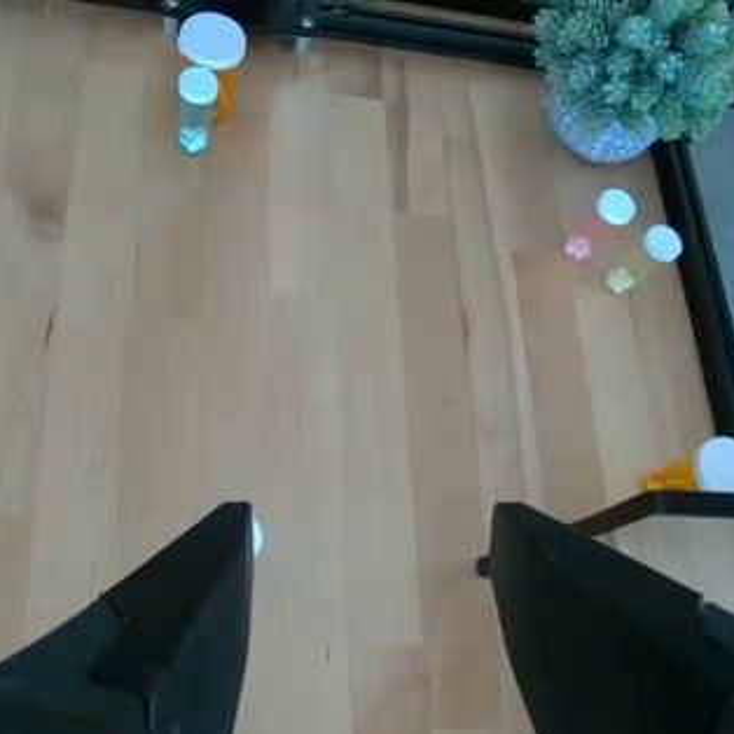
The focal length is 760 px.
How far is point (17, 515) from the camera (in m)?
0.445
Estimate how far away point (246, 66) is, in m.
0.602
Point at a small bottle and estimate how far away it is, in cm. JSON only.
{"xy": [195, 80], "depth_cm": 51.0}
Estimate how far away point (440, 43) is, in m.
0.644
